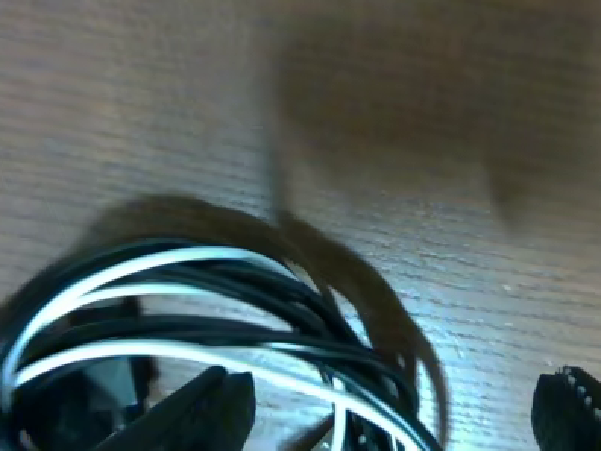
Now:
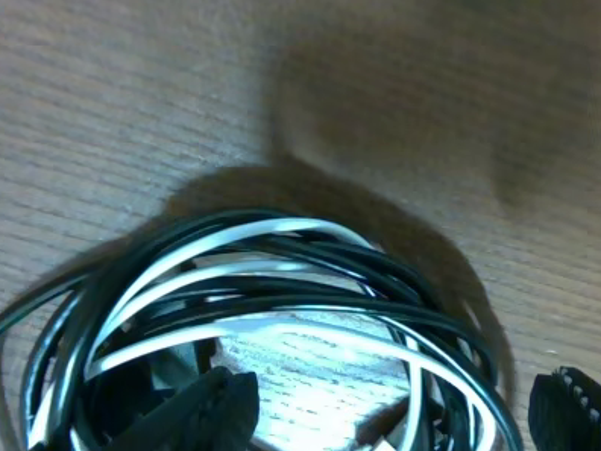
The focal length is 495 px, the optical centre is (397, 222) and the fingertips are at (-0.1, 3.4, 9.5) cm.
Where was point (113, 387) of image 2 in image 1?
[38, 405]
